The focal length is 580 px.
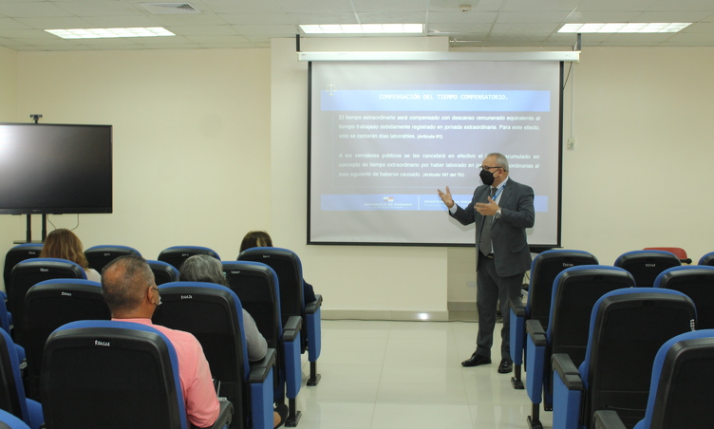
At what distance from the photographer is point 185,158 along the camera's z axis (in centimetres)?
696

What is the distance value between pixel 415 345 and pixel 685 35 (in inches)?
166

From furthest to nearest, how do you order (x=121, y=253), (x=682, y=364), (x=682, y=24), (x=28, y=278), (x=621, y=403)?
(x=682, y=24) > (x=121, y=253) > (x=28, y=278) > (x=621, y=403) > (x=682, y=364)

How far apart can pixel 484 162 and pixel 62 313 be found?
10.3 ft

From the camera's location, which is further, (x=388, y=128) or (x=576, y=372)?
(x=388, y=128)

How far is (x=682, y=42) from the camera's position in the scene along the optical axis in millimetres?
6250

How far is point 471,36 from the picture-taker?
6176 mm

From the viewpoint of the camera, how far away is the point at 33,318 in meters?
2.51

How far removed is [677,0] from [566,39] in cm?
146

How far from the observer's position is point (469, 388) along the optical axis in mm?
4191

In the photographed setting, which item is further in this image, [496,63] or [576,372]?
[496,63]

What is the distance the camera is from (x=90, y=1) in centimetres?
506

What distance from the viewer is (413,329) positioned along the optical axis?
5926mm

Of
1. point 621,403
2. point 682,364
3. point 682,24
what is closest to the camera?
point 682,364

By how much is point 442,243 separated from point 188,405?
14.8ft

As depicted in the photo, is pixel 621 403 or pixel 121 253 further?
pixel 121 253

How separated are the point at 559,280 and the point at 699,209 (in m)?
4.58

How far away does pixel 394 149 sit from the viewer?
20.3 ft

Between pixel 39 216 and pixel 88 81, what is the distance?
1.87 meters

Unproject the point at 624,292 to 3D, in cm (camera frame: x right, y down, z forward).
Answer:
(106, 31, 231)

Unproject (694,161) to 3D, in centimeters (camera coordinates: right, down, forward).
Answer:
(376, -59, 648)

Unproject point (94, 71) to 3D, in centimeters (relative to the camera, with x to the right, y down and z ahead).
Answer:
(-316, -172, 699)

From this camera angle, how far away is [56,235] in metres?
3.65
